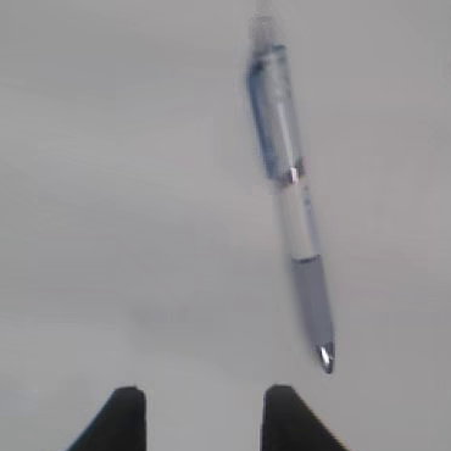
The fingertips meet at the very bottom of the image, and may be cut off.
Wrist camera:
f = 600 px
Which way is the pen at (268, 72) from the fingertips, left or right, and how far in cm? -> Right 2.5 cm.
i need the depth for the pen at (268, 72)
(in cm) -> About 22.7 cm.
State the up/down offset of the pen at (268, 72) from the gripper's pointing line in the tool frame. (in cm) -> Up 6.2 cm.
